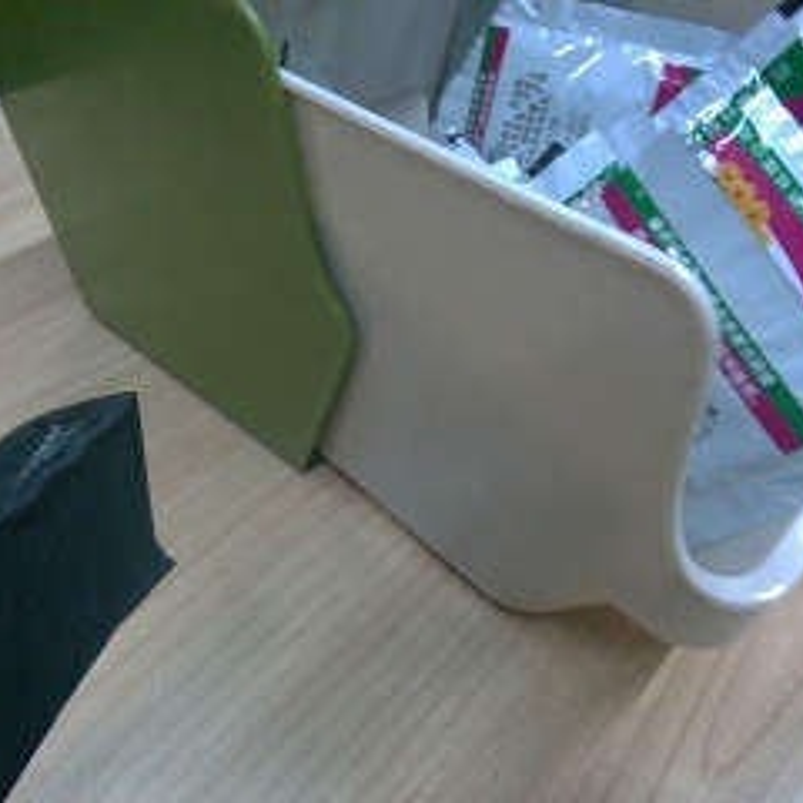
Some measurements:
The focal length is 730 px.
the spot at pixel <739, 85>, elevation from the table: 9.1 cm
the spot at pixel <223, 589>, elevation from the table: 0.0 cm
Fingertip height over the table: 7.8 cm
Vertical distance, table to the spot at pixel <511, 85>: 8.2 cm
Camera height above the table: 16.3 cm
